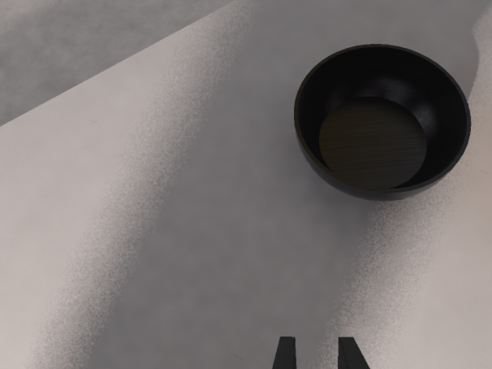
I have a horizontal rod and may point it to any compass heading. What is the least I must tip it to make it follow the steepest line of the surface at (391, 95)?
42 degrees.
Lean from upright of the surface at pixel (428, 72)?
5 degrees.
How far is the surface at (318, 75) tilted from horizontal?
85 degrees.
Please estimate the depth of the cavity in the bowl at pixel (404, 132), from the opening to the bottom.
3.1 cm.
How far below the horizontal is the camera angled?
65 degrees.
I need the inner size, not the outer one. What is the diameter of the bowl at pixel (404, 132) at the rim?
8.9 cm.
